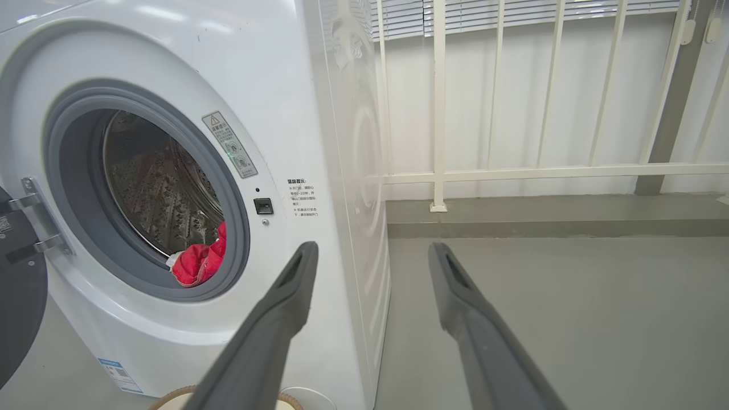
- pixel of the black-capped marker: not in this picture
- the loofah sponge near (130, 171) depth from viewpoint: not in view
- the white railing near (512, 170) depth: 1056 mm
